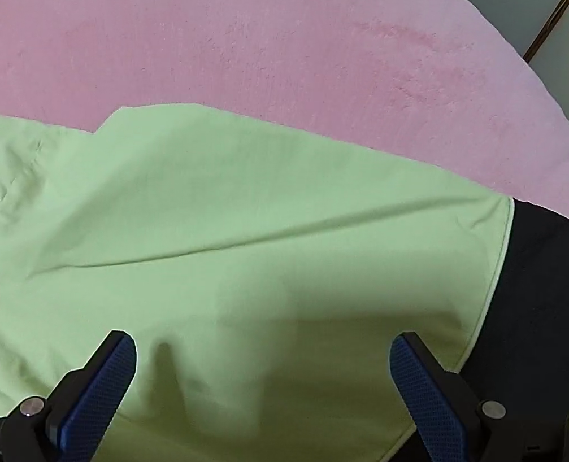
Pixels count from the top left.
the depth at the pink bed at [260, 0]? 9.4 inches.
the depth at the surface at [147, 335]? 5.1 inches.
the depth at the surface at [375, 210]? 6.1 inches.
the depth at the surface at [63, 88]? 7.6 inches.
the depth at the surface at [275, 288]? 5.5 inches.
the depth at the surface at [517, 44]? 29.6 inches.
